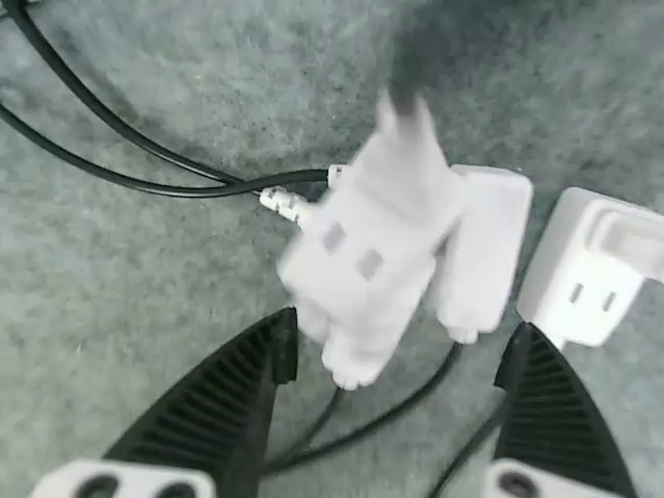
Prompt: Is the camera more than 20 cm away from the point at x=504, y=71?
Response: Nope

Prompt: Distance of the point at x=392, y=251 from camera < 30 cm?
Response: Yep

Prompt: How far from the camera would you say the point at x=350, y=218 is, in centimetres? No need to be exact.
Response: Around 13 cm

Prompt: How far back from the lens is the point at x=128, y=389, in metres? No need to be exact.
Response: Around 0.19 m

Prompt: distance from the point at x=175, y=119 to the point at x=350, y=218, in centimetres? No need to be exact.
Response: Around 7 cm

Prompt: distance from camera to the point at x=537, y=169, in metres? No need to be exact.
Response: Around 0.16 m

